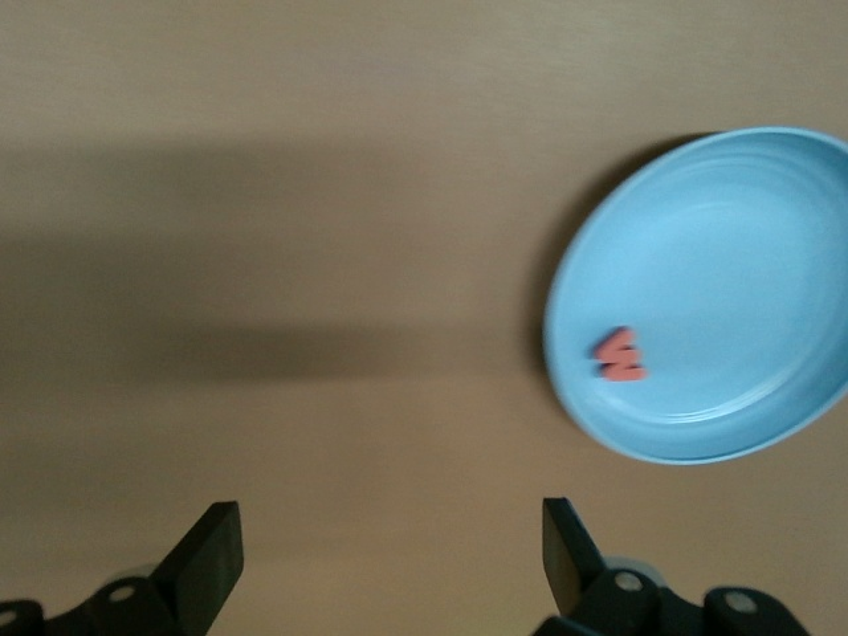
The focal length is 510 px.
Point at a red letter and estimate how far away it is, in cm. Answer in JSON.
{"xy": [618, 353], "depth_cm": 30.1}
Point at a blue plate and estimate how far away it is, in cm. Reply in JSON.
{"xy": [708, 300], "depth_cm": 29.7}
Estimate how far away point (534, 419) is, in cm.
32.6
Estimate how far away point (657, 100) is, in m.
0.259
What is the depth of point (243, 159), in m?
0.258
